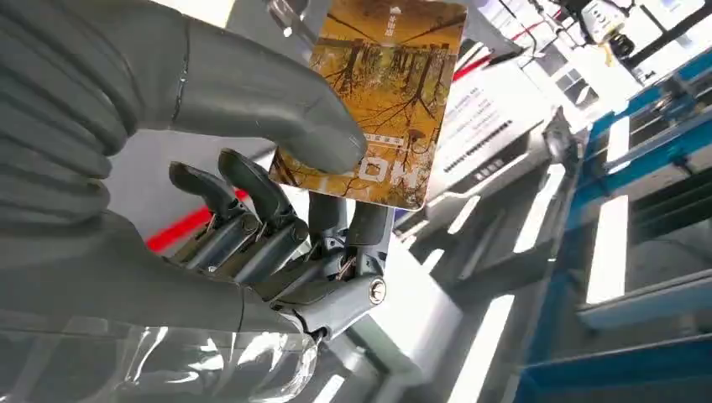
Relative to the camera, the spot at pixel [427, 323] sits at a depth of 3.49 meters.
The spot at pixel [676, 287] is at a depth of 1.92 meters.
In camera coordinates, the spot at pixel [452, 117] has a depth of 6.29 meters.
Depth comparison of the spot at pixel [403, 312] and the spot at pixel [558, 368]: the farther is the spot at pixel [403, 312].
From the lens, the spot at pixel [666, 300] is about 1.97 meters away.
